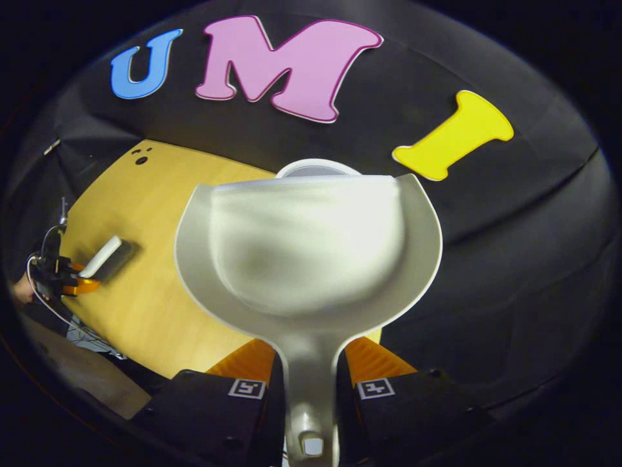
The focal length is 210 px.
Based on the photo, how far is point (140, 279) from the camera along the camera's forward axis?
362 millimetres

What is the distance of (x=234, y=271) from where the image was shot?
16.3 centimetres

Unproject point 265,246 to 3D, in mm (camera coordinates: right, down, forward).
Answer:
(-38, 13, 171)

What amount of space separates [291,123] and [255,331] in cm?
46.7

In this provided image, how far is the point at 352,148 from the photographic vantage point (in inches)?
17.30

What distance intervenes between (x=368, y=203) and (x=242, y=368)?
0.166 metres

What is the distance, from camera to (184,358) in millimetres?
300

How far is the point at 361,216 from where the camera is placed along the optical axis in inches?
6.80

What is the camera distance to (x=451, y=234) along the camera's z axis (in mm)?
569

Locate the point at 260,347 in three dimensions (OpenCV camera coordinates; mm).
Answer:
(-31, 79, 106)

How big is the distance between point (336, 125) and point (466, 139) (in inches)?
11.13

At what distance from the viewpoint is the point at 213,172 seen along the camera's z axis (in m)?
0.608

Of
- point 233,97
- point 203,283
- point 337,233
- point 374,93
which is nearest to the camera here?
point 203,283

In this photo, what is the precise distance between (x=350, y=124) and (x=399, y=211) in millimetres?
318

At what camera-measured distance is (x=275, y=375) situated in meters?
0.078

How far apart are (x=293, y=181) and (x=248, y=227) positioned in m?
0.059

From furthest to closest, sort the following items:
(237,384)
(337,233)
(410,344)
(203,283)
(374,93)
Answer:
(410,344) > (374,93) > (337,233) > (203,283) > (237,384)

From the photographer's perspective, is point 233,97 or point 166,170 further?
point 166,170

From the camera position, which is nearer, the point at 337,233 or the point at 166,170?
the point at 337,233

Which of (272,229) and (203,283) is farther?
(272,229)

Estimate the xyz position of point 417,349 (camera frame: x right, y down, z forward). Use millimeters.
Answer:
(407, 496, 595)

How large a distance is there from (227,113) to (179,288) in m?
0.493

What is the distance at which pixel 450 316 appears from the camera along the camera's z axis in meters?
0.528
